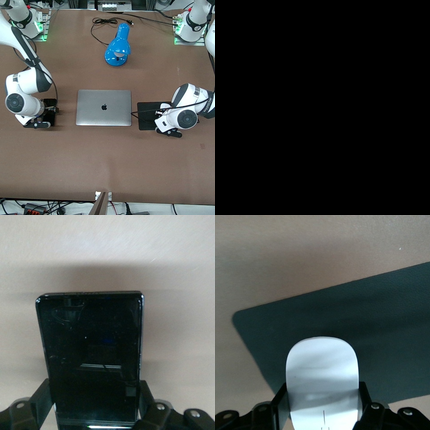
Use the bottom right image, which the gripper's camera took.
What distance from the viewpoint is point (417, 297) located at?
0.15 metres

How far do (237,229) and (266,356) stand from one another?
0.383 ft

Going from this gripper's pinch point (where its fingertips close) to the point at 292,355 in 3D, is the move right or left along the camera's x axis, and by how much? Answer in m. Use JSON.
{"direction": "left", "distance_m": 0.025}

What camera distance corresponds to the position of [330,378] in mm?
142

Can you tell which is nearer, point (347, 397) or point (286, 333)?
point (347, 397)

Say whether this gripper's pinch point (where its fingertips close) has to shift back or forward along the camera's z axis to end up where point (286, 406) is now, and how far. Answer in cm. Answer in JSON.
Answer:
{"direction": "back", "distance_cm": 2.3}

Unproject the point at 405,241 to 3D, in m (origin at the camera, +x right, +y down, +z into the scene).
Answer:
(0.067, -0.065, 0.134)

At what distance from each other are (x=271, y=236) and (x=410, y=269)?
4.58 inches

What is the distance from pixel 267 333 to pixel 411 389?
0.587ft

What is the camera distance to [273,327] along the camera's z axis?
17.1 centimetres

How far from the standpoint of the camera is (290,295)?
0.16 m

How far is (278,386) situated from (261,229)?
0.16 m

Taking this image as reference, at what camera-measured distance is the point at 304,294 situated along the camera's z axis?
6.12 inches

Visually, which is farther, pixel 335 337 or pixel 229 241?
pixel 335 337

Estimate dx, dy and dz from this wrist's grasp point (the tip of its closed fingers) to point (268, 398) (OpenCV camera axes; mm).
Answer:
(-66, 28, 49)

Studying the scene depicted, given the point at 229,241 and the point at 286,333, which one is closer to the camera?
the point at 229,241

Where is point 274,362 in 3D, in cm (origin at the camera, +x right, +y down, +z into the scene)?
(-5.1, 4.3, 18.9)

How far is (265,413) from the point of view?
0.11 meters

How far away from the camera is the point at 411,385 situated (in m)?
0.20

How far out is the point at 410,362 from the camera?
0.603ft

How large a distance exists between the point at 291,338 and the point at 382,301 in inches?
3.71

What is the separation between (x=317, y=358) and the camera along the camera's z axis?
0.14m

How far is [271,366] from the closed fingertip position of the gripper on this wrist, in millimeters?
66

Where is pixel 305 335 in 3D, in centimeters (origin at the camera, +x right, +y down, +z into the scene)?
(-1.7, 1.3, 17.3)

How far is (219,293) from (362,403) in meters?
0.15
